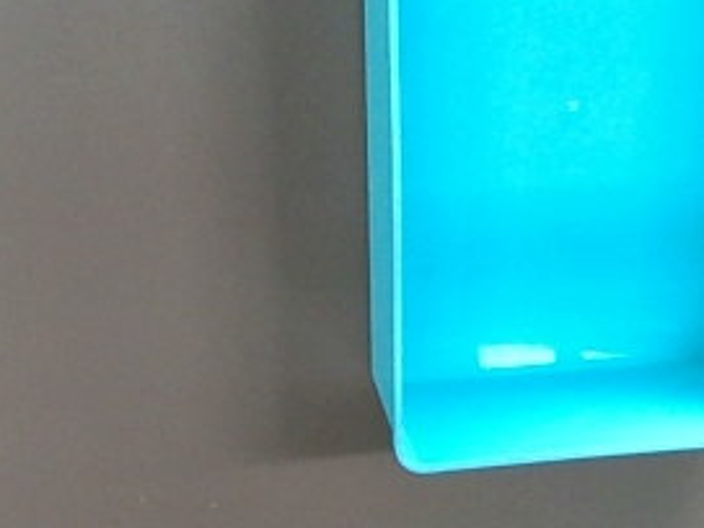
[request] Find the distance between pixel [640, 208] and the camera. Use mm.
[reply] 595mm.
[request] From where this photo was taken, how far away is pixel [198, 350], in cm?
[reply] 56.7cm.
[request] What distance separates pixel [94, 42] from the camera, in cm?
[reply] 52.1cm.
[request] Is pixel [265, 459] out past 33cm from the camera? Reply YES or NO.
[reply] YES.
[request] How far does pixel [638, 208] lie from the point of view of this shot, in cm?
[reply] 59.5cm.
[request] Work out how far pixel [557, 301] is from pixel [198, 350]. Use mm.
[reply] 207mm.
